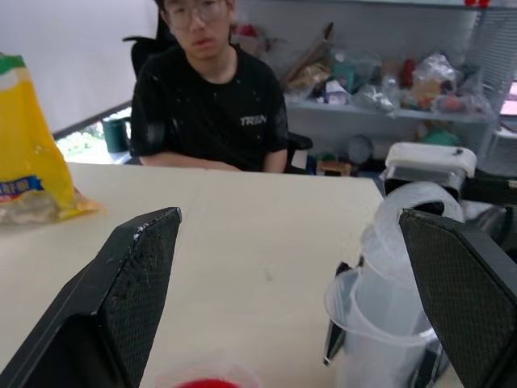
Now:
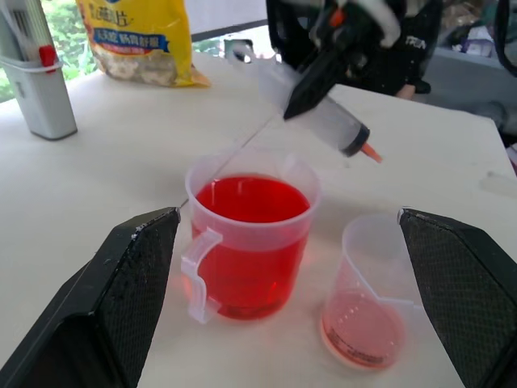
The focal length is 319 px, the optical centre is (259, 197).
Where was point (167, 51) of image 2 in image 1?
[41, 188]
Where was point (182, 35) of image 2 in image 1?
[57, 166]
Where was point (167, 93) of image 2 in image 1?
[51, 229]
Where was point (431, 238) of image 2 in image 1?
on the gripper
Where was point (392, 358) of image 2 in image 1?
out of view
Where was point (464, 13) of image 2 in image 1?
[318, 71]
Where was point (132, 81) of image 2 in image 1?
[3, 226]
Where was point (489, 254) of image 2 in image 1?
on the gripper
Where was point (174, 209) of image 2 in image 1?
on the gripper
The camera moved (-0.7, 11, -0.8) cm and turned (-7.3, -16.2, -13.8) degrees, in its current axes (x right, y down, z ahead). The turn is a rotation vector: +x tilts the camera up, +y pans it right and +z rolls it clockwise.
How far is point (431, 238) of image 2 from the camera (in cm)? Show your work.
Same point in image 1: it moves with the camera, so can't triangulate
Depth ~ 8.0 cm
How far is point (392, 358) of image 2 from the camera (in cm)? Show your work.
Same point in image 1: out of view, so can't triangulate
Depth ~ 21.5 cm
